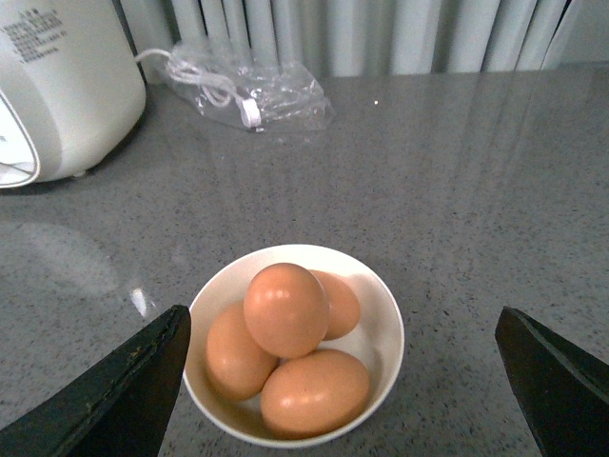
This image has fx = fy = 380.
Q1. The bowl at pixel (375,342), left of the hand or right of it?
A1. right

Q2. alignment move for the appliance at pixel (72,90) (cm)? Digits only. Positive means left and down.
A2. [21, -1]

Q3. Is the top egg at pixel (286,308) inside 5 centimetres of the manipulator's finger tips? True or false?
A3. False.

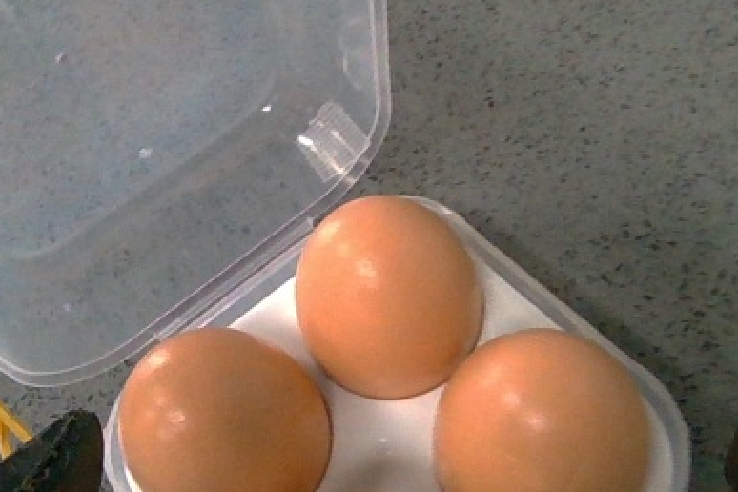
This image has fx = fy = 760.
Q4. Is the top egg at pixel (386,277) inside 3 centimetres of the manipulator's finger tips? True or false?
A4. False.

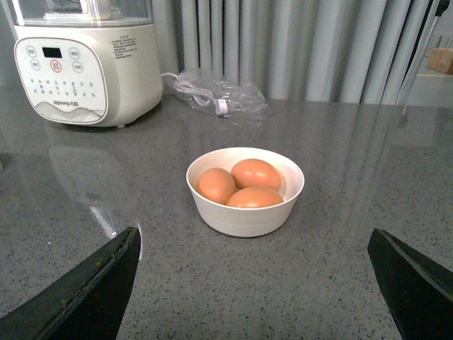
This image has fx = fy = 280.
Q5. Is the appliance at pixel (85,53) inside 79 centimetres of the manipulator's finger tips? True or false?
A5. True.

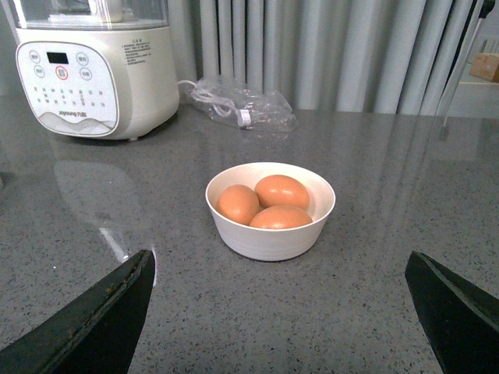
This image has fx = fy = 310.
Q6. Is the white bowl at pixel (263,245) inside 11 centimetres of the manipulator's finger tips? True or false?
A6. False.

